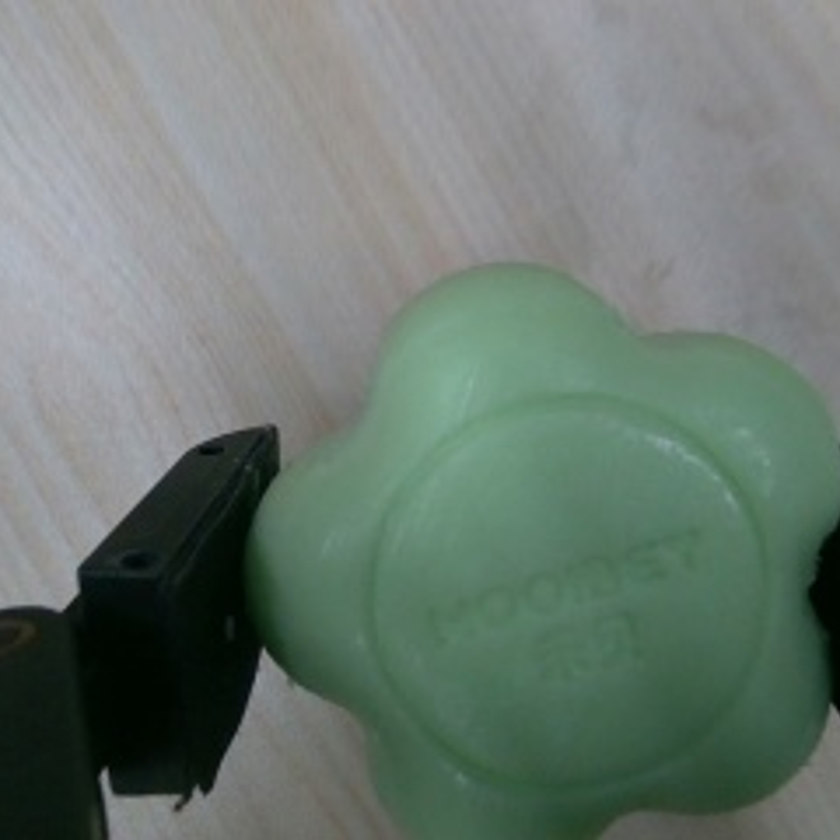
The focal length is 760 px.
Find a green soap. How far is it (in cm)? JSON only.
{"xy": [547, 568], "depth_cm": 6.9}
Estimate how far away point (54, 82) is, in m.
0.117
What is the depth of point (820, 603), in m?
0.083
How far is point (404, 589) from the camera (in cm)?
7.0
